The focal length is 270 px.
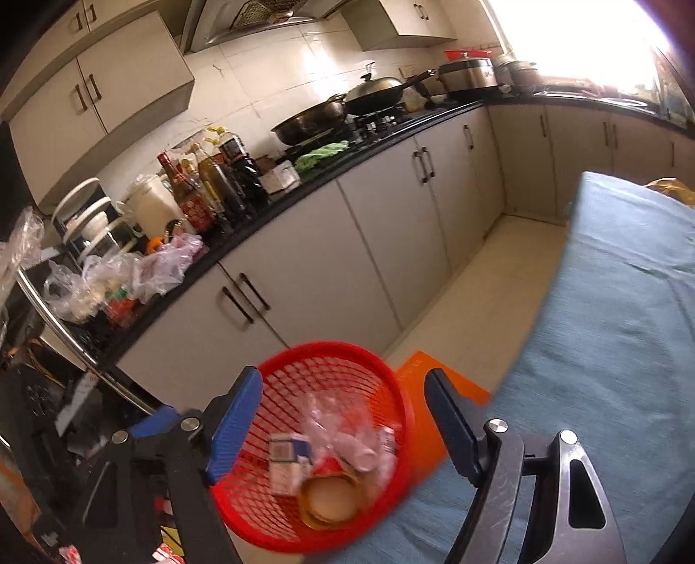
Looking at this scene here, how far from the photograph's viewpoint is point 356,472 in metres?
0.259

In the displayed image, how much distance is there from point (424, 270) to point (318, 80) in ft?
3.649

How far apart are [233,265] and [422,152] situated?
2.518 ft

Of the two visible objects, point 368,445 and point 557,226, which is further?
point 557,226

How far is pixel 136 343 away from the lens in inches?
19.55

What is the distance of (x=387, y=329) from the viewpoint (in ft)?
3.380

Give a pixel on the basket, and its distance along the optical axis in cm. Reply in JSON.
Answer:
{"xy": [391, 390], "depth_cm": 20.3}

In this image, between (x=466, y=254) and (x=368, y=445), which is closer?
(x=368, y=445)

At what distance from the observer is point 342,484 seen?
0.233 metres

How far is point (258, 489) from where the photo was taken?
22.7cm

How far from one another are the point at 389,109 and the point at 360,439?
49.21 inches

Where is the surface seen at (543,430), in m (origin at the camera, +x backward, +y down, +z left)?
(-0.121, 0.086, -0.132)

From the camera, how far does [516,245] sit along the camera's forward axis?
4.010 ft

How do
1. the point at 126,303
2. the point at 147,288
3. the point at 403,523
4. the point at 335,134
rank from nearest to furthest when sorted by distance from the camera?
the point at 403,523, the point at 147,288, the point at 126,303, the point at 335,134

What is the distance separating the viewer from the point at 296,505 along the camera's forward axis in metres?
0.231

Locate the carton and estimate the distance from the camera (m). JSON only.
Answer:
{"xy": [288, 464], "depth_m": 0.248}

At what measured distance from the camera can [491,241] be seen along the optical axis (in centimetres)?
132.8

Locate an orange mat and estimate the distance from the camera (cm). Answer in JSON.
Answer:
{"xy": [416, 390], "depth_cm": 38.0}

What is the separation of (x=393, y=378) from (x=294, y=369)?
0.410ft

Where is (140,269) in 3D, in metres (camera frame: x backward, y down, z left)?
(-0.475, -0.067, 0.456)
